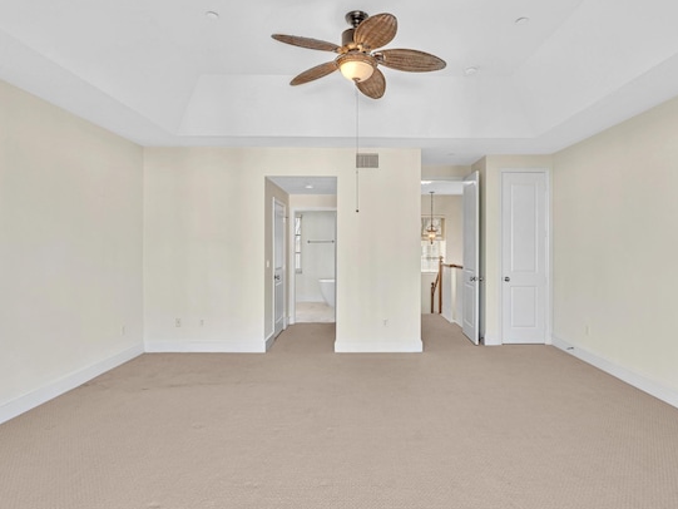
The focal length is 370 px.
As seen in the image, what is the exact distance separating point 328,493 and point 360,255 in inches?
122

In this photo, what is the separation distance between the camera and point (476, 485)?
2.07 metres

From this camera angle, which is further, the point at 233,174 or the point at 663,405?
the point at 233,174

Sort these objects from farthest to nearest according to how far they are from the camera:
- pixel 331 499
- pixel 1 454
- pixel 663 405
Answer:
pixel 663 405 > pixel 1 454 > pixel 331 499

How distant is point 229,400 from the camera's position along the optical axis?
3.38 meters

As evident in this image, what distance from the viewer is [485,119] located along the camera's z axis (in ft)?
13.5

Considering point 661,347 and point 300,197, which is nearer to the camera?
point 661,347

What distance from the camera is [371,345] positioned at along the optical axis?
15.9 ft

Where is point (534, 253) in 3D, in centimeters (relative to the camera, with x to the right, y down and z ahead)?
(276, -1, 507)

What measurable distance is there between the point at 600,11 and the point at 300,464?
372 centimetres

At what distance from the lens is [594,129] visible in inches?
155

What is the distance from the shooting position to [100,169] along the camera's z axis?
4.14m

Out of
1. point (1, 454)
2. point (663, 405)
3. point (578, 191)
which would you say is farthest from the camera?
point (578, 191)

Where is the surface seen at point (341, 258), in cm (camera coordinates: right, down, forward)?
(5, 6, 484)

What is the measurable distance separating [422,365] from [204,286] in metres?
2.92

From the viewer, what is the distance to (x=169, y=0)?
110 inches

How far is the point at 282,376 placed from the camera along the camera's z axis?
156 inches

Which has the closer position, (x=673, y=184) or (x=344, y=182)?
(x=673, y=184)

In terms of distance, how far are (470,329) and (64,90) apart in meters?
5.35

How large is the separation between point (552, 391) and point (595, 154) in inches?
107

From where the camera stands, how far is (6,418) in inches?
120

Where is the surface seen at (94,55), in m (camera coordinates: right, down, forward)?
(-1.83, -1.50, 2.92)

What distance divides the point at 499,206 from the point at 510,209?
0.17 meters
